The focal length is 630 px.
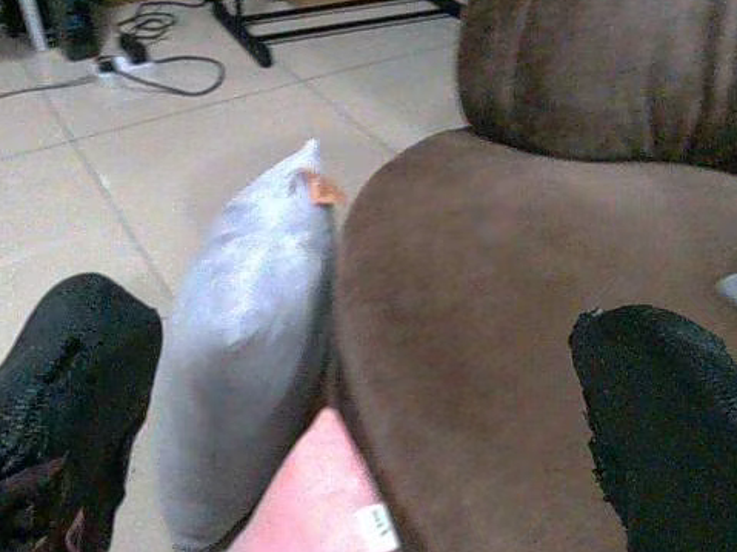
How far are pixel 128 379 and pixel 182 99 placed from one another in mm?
1452

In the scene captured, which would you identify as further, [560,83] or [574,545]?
[560,83]

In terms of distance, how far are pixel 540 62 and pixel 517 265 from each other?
21.5 centimetres

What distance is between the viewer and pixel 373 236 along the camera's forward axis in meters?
0.53

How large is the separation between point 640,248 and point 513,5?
0.784ft

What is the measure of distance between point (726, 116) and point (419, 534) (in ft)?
1.63

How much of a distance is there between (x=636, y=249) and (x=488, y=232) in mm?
111

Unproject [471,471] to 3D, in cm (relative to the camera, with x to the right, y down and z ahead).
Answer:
(6.0, 11.4, 37.3)

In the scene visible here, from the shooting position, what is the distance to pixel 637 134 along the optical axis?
627 millimetres

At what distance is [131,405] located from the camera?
0.09 metres

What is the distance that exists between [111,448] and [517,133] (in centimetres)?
59.2

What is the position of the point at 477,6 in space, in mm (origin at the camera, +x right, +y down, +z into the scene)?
(100, -247, 579)

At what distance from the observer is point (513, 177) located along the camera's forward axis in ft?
1.88

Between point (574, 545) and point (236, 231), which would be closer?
point (574, 545)

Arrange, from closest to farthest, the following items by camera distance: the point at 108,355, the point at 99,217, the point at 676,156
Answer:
1. the point at 108,355
2. the point at 676,156
3. the point at 99,217

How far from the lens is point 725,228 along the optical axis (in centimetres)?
54.2

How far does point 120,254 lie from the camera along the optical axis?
1.03 metres

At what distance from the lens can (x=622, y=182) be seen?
590mm

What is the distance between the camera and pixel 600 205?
1.781ft

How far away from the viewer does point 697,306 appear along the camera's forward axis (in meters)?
0.45

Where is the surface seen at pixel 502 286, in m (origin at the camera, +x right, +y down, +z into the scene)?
(0.095, 0.008, 0.456)

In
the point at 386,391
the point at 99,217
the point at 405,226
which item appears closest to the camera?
the point at 386,391

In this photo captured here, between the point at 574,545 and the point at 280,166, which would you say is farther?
the point at 280,166
